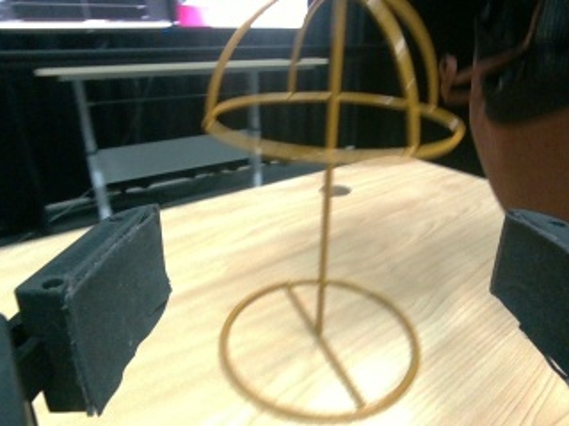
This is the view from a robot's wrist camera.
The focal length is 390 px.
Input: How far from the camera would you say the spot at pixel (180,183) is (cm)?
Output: 226
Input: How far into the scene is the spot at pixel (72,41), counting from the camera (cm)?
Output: 138
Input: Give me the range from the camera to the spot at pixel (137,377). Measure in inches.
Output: 11
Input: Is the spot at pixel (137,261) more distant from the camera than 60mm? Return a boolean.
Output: True
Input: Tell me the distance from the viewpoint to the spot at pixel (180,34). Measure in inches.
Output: 64
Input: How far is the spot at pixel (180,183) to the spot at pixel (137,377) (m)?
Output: 2.06
